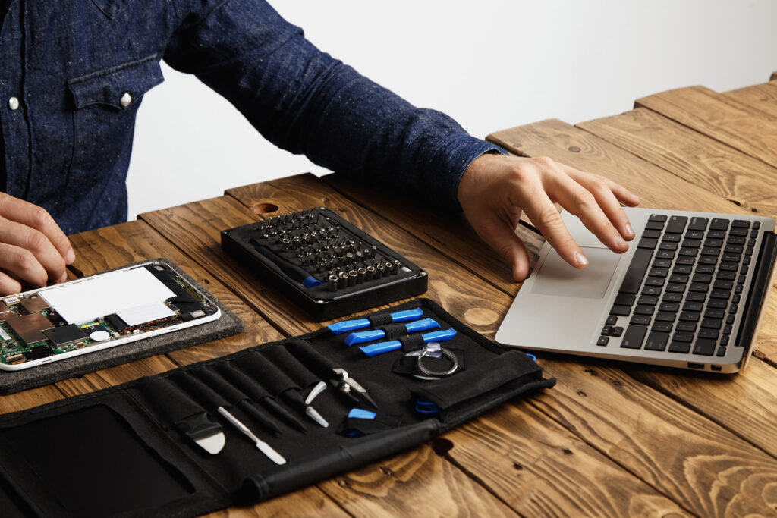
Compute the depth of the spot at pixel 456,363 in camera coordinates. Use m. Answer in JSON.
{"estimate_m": 1.1}
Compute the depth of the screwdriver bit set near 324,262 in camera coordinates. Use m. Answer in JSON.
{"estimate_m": 1.2}
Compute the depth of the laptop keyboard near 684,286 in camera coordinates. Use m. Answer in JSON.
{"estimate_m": 1.2}
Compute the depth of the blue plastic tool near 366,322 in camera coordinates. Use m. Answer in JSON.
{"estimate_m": 1.1}
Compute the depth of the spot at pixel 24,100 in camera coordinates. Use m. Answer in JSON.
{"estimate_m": 1.4}
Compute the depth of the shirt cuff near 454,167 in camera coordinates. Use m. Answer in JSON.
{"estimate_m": 1.3}
